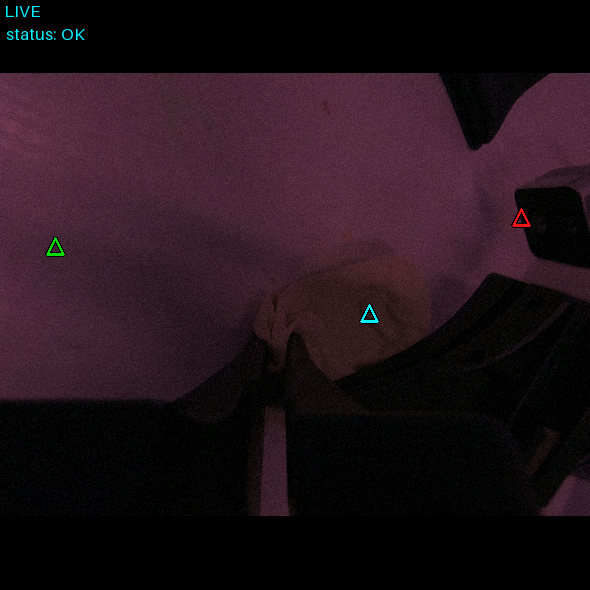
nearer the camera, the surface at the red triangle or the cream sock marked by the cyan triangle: The cream sock marked by the cyan triangle.
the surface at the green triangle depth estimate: 10.9 cm.
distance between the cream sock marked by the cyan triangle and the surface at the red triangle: 10.6 cm.
